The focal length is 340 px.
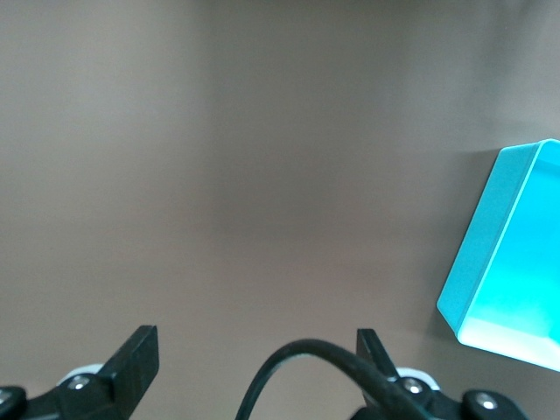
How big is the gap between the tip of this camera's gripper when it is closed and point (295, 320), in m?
0.426

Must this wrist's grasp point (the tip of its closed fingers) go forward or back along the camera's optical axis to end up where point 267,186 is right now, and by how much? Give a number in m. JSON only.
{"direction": "forward", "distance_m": 0.367}

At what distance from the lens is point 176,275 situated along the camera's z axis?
22.09 inches

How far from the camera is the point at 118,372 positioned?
0.374ft

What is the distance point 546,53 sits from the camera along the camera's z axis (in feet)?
1.592

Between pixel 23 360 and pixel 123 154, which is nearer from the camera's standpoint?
pixel 123 154

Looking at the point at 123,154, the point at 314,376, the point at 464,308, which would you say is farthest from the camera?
the point at 314,376

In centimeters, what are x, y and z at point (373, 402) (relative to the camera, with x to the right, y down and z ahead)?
(2.5, 5.3, 9.3)

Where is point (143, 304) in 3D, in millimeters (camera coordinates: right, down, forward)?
(-235, 159, 573)

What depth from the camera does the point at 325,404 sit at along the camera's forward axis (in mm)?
597

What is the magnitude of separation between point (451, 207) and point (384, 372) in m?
0.480

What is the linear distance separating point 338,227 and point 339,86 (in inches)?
8.49

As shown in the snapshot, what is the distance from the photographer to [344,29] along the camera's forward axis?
0.485 metres

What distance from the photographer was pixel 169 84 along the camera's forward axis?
50.6 cm

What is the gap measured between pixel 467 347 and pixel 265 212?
415 mm

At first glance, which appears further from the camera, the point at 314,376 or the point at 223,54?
the point at 314,376

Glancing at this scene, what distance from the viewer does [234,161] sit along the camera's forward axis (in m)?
0.524

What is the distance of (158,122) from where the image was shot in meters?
0.517

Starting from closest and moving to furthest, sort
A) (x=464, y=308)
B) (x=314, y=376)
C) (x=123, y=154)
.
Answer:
(x=464, y=308), (x=123, y=154), (x=314, y=376)

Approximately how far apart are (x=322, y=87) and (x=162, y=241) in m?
0.349

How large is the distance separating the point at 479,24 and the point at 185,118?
0.448 meters

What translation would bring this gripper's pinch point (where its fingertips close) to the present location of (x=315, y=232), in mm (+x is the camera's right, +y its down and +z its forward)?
(64, -26, 378)

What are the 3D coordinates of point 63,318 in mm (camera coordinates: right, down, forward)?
(-380, 185, 582)

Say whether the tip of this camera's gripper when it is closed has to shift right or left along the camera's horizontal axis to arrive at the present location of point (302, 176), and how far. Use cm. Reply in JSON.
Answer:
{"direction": "right", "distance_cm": 4.2}

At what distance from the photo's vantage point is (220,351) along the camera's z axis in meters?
0.585

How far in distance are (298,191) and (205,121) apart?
17.9 cm
